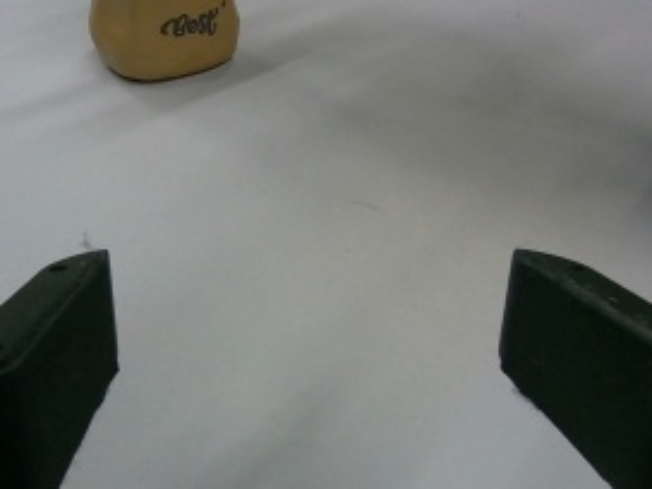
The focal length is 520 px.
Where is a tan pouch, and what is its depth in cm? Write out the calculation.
Position in the image: (164, 20)
Endpoints: (92, 17), (238, 17)
Apparent size = 238 - 92 = 146 px
Physical size ≈ 7.9 cm
Distance = focal length * physical size / apparent size = 520 * 7.9 / 146 = 28.1 cm
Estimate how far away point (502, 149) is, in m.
0.279
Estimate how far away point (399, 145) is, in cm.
27.3
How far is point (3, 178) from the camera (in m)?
0.231
